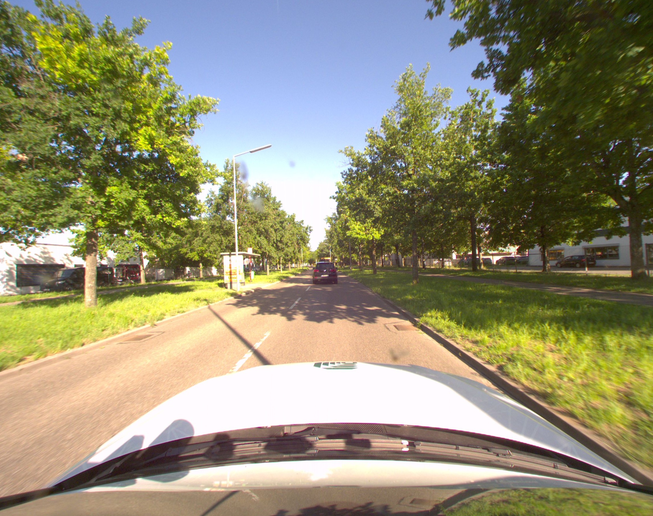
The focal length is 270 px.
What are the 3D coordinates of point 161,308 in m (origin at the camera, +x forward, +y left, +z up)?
(9.35, 5.74, -1.75)

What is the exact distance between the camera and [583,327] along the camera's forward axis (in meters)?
4.74

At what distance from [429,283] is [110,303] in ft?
49.6

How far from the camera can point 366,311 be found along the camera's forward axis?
8.26 metres

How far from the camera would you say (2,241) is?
14.6 metres

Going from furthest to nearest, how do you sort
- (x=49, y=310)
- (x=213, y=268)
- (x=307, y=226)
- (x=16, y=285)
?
1. (x=307, y=226)
2. (x=213, y=268)
3. (x=16, y=285)
4. (x=49, y=310)

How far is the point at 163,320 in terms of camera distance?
26.3 feet

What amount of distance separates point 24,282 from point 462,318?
114ft

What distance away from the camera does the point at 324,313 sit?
8228 mm

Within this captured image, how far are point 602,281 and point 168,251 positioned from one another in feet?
150

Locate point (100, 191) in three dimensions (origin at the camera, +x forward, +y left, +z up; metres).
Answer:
(8.86, 7.36, 2.15)

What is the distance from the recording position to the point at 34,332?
6.19 m

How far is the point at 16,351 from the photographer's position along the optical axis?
15.1ft

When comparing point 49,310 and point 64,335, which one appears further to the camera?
point 49,310

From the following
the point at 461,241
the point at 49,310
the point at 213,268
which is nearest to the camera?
the point at 49,310

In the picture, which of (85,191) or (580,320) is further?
(85,191)

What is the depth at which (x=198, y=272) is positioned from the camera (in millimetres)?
44081

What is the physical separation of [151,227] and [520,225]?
27.7 m

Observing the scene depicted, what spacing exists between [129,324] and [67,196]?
4653 mm

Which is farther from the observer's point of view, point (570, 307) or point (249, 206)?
point (249, 206)

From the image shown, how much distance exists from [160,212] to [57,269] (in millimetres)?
18017

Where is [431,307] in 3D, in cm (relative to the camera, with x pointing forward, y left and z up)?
(774, -307, -143)

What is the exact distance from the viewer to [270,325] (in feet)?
22.3
